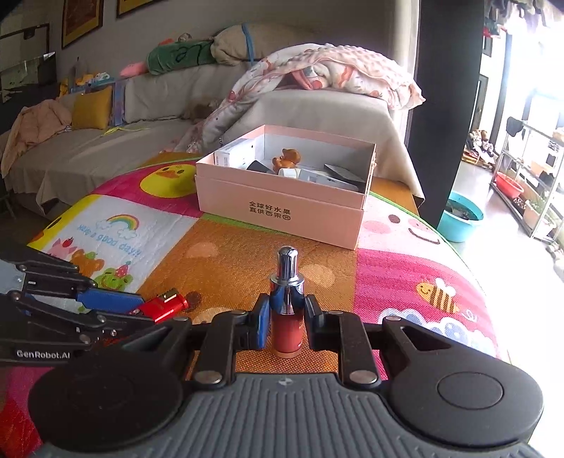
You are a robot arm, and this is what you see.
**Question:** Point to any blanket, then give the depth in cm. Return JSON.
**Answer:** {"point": [317, 77], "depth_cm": 42.4}

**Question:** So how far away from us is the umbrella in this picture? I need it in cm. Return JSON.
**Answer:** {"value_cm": null}

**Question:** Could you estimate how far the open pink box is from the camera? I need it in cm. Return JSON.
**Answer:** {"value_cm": 27.3}

